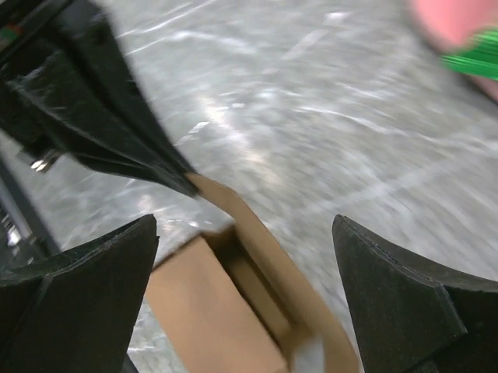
> How far is the green packet near <478, 60> laterally from where the fingertips are (inches)? Just the number. Use signs: + is right.
+8.4
> Fingertips: closer than 4.4 inches to the box near <234, 306>?
yes
